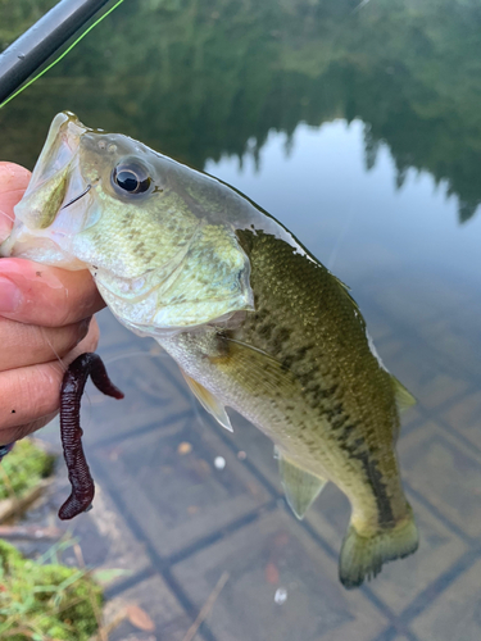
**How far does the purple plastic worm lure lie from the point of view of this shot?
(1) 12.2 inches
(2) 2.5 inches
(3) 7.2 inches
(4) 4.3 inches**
3

